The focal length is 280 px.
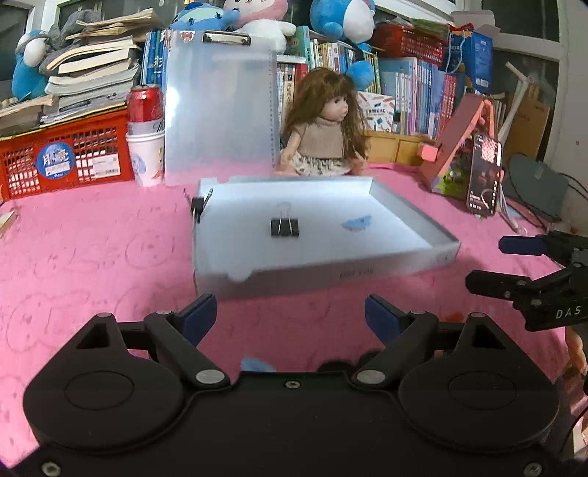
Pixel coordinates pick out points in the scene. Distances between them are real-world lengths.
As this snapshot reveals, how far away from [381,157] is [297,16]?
0.437 metres

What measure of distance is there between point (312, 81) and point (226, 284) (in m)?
0.414

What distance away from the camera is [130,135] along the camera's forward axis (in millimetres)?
392

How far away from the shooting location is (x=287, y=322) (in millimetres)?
218

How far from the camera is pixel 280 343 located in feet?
0.653

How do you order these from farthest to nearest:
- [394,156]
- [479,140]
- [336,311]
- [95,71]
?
[394,156], [479,140], [95,71], [336,311]

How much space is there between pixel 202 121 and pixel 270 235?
0.279 m

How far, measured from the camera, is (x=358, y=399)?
2.04 inches

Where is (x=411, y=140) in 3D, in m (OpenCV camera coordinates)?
(0.320, -0.245, 0.664)

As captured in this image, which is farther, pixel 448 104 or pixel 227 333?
pixel 448 104

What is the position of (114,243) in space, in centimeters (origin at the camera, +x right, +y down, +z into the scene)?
(-21.7, 1.5, 28.4)

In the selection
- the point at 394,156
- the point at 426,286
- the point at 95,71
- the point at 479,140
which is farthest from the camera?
the point at 394,156

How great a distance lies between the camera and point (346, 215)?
15.54 inches

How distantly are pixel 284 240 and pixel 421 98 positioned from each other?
0.641m

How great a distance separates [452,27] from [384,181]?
652 mm

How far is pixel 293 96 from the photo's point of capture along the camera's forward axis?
20.97 inches

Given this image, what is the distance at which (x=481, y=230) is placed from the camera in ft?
1.353

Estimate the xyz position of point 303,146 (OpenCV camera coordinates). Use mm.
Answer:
(21, -170, 537)

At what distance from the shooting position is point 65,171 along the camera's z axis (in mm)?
410

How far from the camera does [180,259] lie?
0.274 m

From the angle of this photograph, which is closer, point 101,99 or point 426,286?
point 426,286

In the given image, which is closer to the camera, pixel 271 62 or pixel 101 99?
pixel 101 99

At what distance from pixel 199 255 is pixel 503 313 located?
34.3cm
